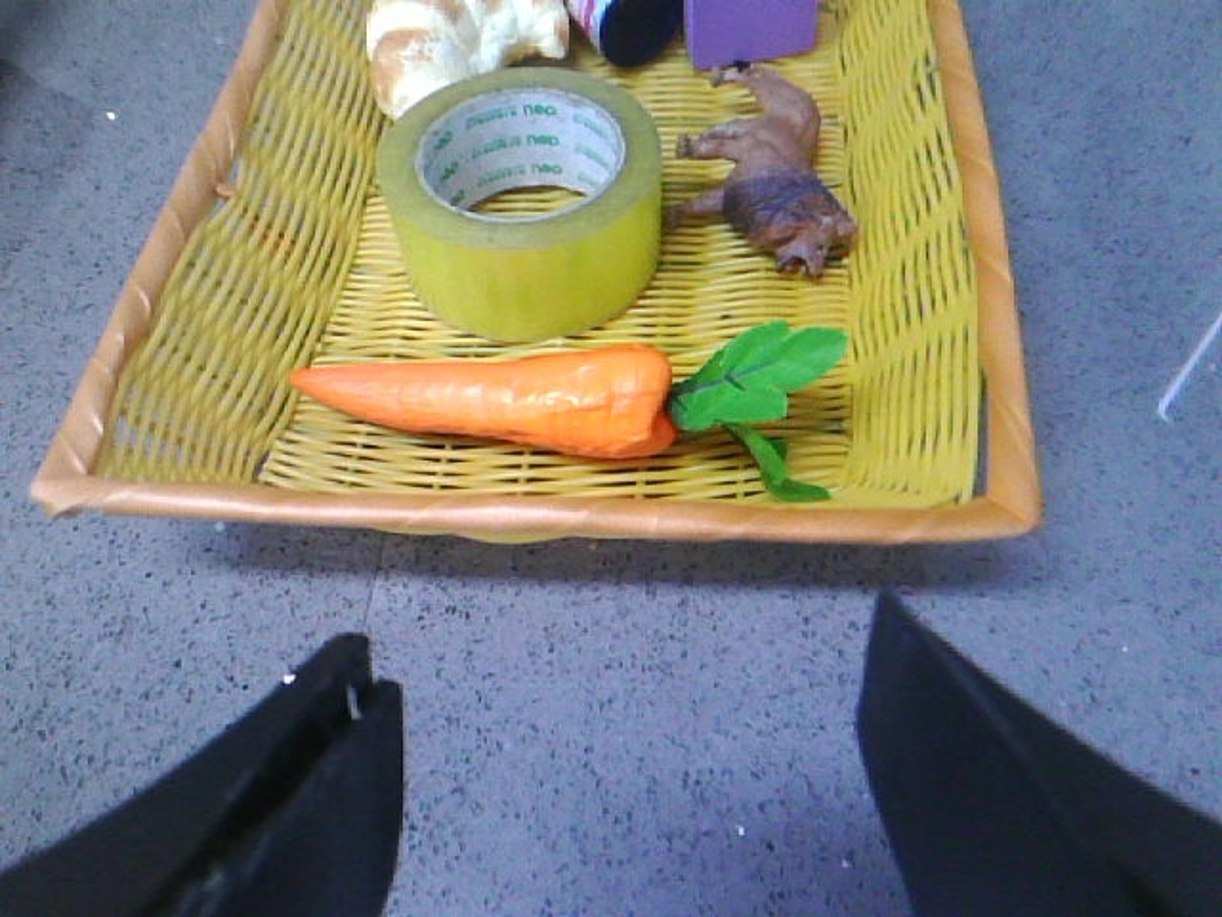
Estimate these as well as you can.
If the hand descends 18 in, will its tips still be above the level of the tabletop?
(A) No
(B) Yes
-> (A) No
